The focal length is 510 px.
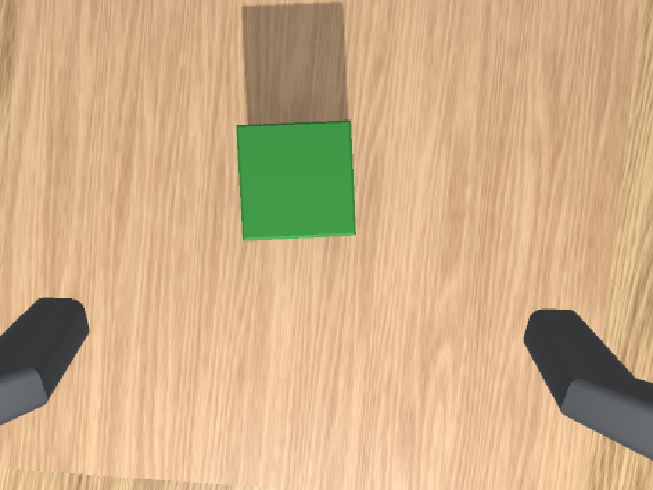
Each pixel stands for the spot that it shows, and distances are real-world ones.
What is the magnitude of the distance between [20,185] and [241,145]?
0.384 feet

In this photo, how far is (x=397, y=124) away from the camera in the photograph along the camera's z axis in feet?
0.80

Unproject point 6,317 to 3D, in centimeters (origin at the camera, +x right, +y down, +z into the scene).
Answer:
(-15.0, 3.4, 23.8)

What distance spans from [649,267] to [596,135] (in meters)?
0.07

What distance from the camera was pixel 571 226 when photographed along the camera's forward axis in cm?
24.9

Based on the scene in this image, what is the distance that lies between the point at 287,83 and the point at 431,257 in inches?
4.17

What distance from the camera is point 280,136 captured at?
0.20m

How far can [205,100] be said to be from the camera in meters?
0.24

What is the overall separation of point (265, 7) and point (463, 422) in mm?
217

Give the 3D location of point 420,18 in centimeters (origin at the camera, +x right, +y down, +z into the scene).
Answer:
(4.4, -10.5, 24.5)

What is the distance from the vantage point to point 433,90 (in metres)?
0.25

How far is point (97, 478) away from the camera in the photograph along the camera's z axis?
0.792 feet

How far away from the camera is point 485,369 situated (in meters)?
0.25

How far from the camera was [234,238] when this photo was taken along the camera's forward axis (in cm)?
24.2

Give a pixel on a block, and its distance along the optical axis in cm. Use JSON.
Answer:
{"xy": [295, 179], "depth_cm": 19.9}
